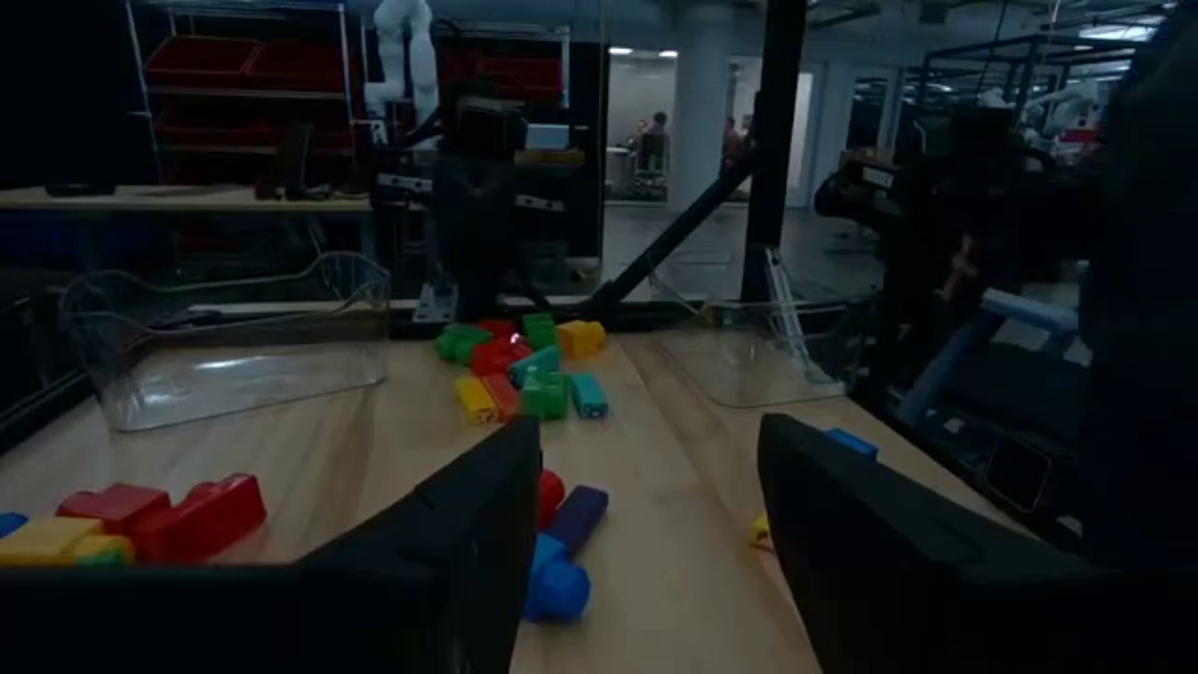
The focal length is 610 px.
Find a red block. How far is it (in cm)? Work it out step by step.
Location: (193, 530)
Edges: (185, 499), (218, 551)
Apparent size = sqrt((218 - 185)^2 + (551 - 499)^2) = 62 px
Actual size: about 3.7 cm
Depth = focal length * actual size / apparent size = 610 * 3.7 / 62 = 36.4 cm
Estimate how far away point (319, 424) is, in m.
0.523
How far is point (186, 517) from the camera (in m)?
0.345
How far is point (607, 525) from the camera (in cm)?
40.2
